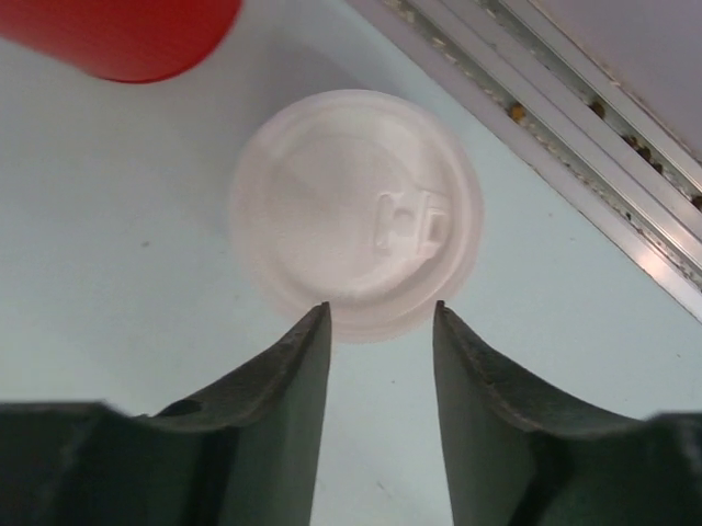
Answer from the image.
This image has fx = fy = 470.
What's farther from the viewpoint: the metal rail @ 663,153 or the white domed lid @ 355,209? The metal rail.
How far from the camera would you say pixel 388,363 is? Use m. 0.225 m.
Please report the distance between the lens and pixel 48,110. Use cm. 21.8 cm.
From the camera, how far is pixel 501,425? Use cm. 6.4 cm.
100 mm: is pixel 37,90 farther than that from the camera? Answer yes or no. Yes.
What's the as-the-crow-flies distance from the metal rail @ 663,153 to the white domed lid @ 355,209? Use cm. 18.5 cm.
